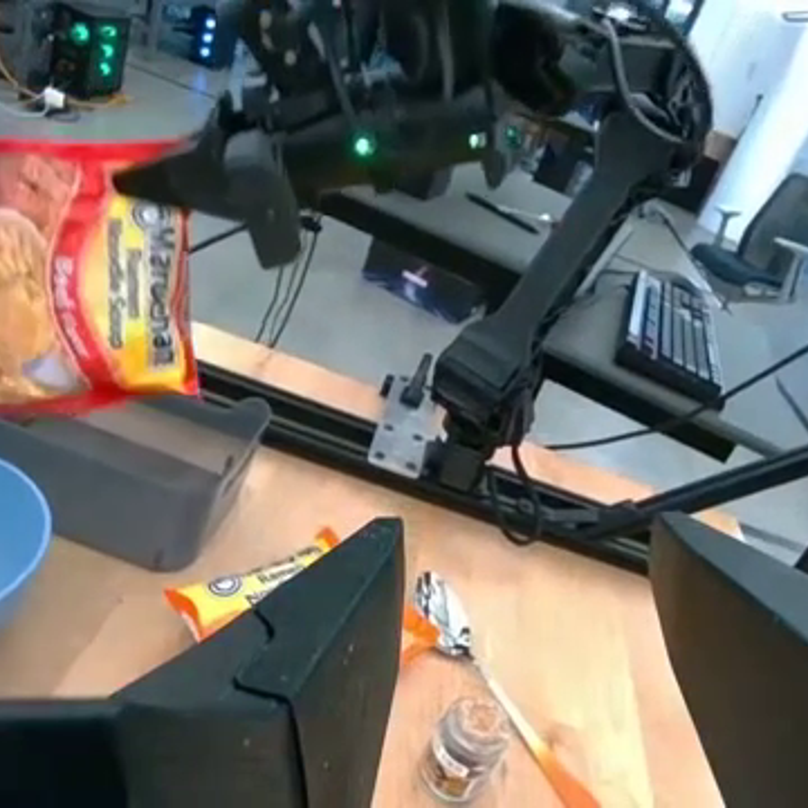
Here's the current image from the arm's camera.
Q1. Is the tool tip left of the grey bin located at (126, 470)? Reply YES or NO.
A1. NO

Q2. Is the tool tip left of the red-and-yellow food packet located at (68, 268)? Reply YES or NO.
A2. NO

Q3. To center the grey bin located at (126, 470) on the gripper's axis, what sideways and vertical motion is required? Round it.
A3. left: 22 cm, down: 14 cm

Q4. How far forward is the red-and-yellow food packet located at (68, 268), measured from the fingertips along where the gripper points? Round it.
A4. 29 cm

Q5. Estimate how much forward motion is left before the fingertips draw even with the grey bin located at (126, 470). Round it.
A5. 32 cm

